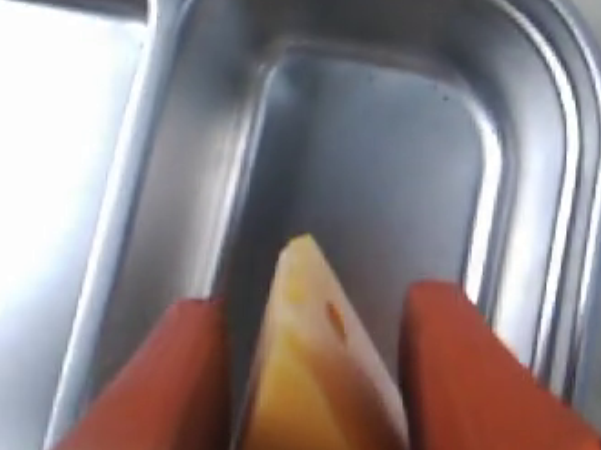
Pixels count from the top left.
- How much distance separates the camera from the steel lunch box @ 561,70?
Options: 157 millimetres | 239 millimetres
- 157 millimetres
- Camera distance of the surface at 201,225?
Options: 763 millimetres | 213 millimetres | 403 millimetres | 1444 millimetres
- 213 millimetres
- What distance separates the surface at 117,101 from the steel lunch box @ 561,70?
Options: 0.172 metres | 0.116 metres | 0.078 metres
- 0.116 metres
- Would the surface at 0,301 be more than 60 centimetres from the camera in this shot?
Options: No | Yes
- No
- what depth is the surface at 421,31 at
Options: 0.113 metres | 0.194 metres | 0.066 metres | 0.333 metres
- 0.194 metres
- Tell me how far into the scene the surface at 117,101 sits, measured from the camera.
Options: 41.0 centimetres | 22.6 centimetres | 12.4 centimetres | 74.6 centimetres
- 22.6 centimetres
